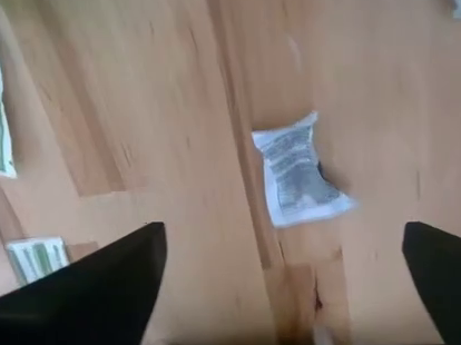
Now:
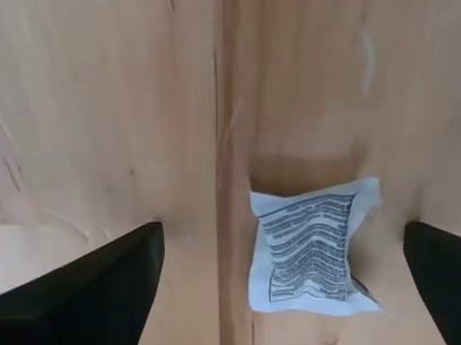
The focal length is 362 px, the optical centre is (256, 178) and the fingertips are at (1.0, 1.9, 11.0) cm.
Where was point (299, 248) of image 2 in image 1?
[289, 167]
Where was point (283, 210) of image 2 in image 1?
[272, 142]
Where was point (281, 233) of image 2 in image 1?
[274, 156]
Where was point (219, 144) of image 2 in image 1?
[232, 114]
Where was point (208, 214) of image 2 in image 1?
[234, 159]
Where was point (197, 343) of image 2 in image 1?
[245, 266]
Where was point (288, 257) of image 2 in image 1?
[283, 173]
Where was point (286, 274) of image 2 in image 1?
[285, 186]
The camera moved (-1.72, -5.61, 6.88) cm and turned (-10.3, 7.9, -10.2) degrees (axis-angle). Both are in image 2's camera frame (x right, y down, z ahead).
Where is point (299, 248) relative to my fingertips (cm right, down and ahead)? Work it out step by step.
Same point in image 1: (289, 167)
Lens distortion: small
With the camera's turn undone = (289, 167) rotated by (10.3, -7.9, 10.2) degrees = (247, 103)
Disparity in y = 103 - 248 = -145 px
Pixels from centre = 103 - 178 = -75 px
Depth = (focal length · move down - pixels from centre · move ahead) / disparity = (362 · (-5.61) - (-75) · 6.88) / (-145) = (-2030.82 - (-516)) / (-145) = -1514.82 / (-145) = 10.4 cm
Right of the camera = (x - centre x) · depth / focal length = (299 - 256) · 10.4 / 362 = 1.2 cm
Down from the camera = (y - centre y) · depth / focal length = (248 - 178) · 10.4 / 362 = 2.0 cm
Offset = (right, down, depth) - fingertips = (1.2, 2.0, 10.4) - (1.0, 1.9, 11.0) = (0.2, 0.1, -0.6) cm
Would closing now pinch that exact spot? yes
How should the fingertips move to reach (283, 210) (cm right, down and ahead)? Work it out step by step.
Same point in image 1: (272, 142)
Lens distortion: small
With the camera's turn undone = (272, 142) rotated by (10.3, -7.9, 10.2) degrees = (234, 73)
Disparity in y = 73 - 210 = -137 px
Pixels from centre = 73 - 178 = -105 px
Depth = (focal length · move down - pixels from centre · move ahead) / disparity = (362 · (-5.61) - (-105) · 6.88) / (-137) = (-2030.82 - (-722.4)) / (-137) = -1308.42 / (-137) = 9.6 cm
Right of the camera = (x - centre x) · depth / focal length = (283 - 256) · 9.6 / 362 = 0.7 cm
Down from the camera = (y - centre y) · depth / focal length = (210 - 178) · 9.6 / 362 = 0.8 cm
Offset = (right, down, depth) - fingertips = (0.7, 0.8, 9.6) - (1.0, 1.9, 11.0) = (-0.3, -1.1, -1.4) cm
Would closing now pinch that exact spot? maybe
